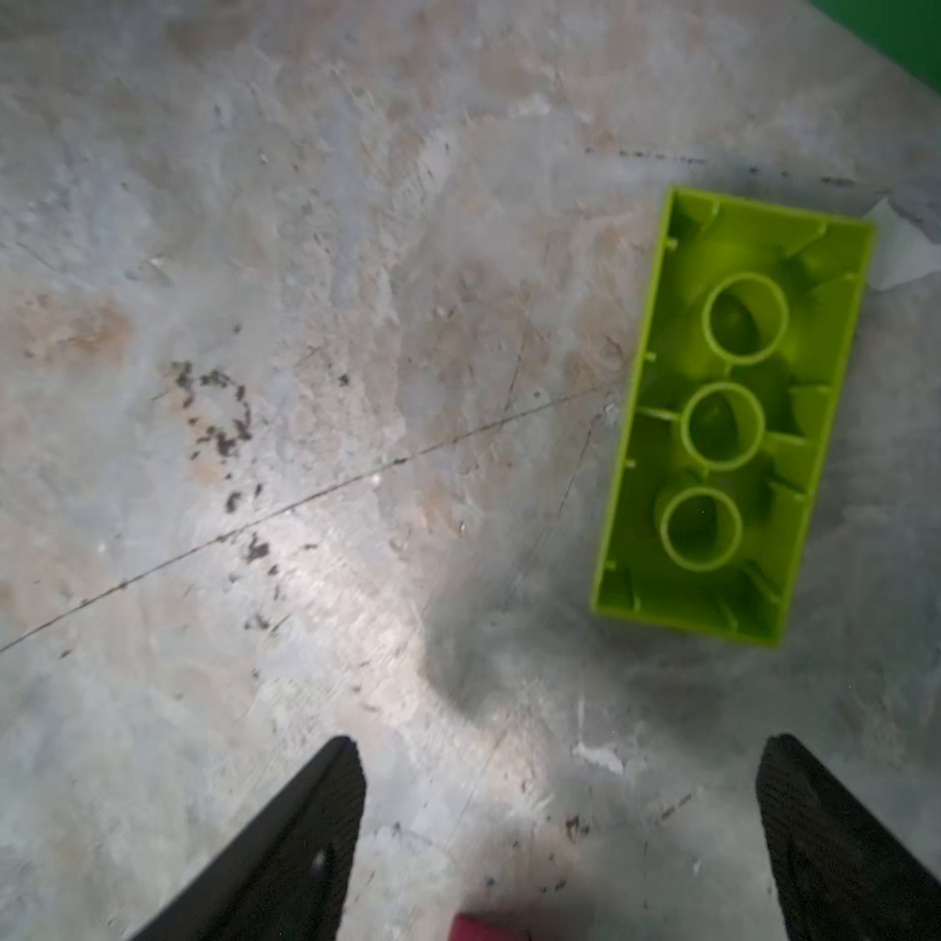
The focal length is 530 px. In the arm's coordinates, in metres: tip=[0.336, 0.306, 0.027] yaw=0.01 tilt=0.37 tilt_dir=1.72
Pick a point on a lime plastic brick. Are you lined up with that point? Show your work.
Lime plastic brick: at (757, 279)
Going straight down, the gripper lands at: (556, 705)
Offset right in the image ≈ 0.032 m
Offset up in the image ≈ 0.079 m
Image right, in the arm's axes = (cos(yaw), sin(yaw)) = (cos(0.01), sin(0.01)) = (1.000, 0.010)
Image up, in the arm's axes = (-sin(yaw), cos(yaw)) = (-0.010, 1.000)
Move = offset right × image right + offset up × image up = 0.032 × (1.000, 0.010) + 0.079 × (-0.010, 1.000) = (0.031, 0.079) m
Goal = tip + move = (0.336, 0.306) + (0.031, 0.079) = (0.367, 0.385) m
Length of the move = √(0.031² + 0.079²) = 0.085 m
Lined up (within 0.02 m)? 0.085 ≥ 0.02, so no
